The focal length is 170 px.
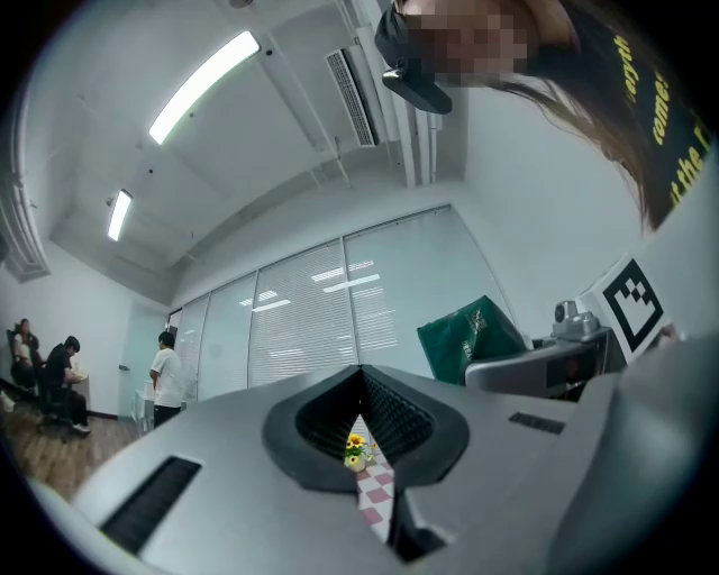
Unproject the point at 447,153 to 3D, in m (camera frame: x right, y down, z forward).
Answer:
(1.091, -1.644, 1.647)

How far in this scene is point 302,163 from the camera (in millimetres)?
1769

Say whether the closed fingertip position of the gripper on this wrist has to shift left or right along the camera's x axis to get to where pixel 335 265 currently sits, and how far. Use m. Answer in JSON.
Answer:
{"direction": "left", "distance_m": 0.229}

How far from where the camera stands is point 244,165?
5.254 feet

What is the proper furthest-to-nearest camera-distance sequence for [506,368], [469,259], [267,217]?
[267,217] > [469,259] > [506,368]

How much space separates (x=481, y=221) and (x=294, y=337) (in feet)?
6.192

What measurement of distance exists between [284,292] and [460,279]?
153.6cm

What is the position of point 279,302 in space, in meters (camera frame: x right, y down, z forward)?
(-0.778, 0.167, 1.543)

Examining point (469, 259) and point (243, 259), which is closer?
point (469, 259)

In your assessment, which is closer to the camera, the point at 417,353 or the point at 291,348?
the point at 417,353

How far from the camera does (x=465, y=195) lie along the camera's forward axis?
1395 millimetres

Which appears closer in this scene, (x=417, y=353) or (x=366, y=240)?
(x=417, y=353)

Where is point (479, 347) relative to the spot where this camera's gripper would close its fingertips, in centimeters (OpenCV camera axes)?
(11.1, 0.9, 3.3)

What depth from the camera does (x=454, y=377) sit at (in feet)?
0.497

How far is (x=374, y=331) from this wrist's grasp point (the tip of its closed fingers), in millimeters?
1100

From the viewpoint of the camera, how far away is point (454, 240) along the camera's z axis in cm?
127.8

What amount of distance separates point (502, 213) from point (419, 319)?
109.9 cm

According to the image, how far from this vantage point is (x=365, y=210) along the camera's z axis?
1.692 meters

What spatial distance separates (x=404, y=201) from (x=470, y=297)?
1.112 m

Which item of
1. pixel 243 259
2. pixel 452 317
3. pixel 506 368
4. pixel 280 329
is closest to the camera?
pixel 506 368

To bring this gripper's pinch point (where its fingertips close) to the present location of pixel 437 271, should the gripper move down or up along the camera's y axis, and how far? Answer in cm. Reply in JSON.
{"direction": "up", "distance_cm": 16.2}

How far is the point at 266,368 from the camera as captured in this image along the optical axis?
1.284 m

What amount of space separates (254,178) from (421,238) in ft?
7.162

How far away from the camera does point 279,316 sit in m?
1.477

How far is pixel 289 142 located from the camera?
1520 millimetres

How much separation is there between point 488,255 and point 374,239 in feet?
3.160

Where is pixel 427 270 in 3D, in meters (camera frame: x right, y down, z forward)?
(0.520, -0.118, 1.247)
